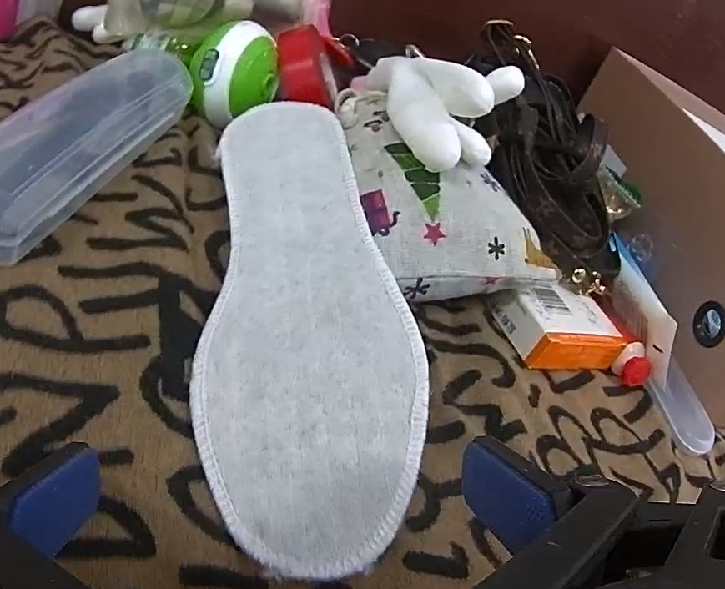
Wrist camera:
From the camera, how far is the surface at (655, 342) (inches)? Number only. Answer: 11.8
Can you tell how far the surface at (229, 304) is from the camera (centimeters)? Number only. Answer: 21.1
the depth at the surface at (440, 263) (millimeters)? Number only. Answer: 253
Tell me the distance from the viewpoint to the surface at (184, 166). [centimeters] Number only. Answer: 27.5
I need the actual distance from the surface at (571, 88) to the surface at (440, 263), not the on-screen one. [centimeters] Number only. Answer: 29.8
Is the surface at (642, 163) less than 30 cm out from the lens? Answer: No.
